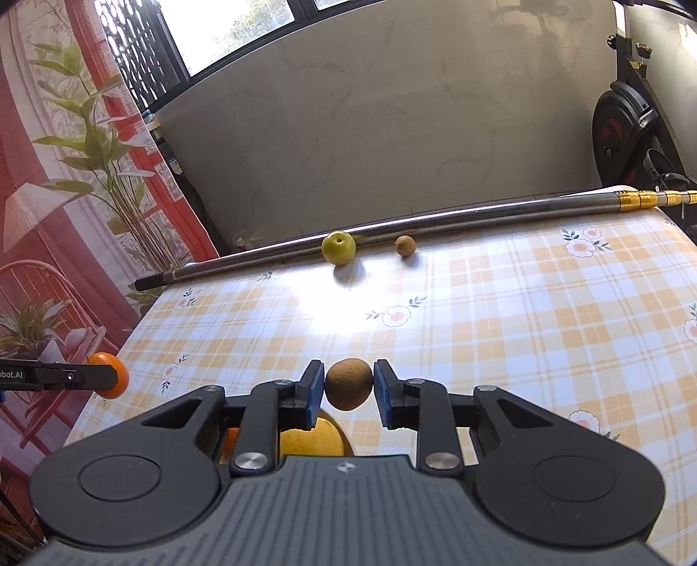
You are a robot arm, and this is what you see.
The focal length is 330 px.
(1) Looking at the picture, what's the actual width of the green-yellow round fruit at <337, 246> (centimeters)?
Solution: 4.7 cm
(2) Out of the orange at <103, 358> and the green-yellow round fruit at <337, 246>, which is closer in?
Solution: the orange
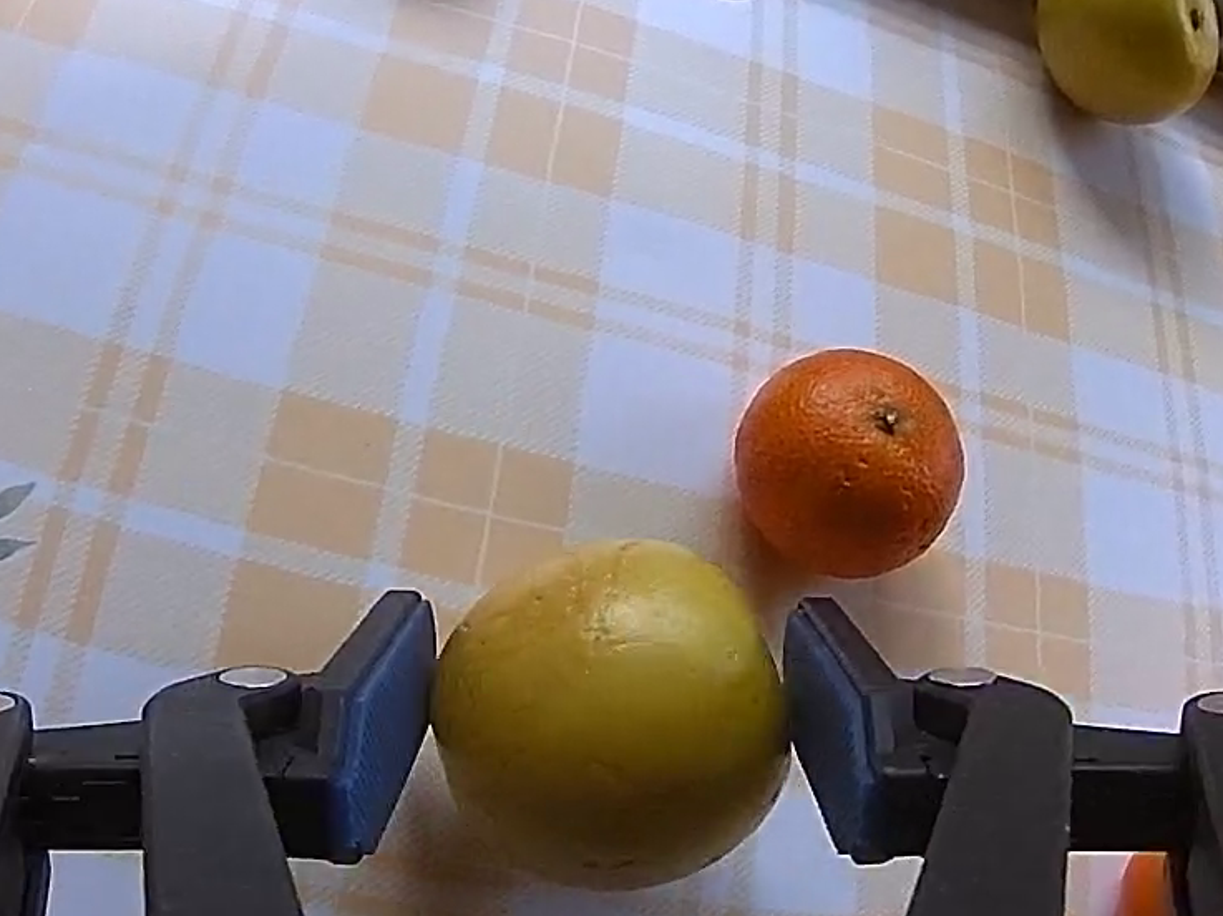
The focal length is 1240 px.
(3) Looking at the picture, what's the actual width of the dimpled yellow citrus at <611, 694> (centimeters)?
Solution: 4.0 cm
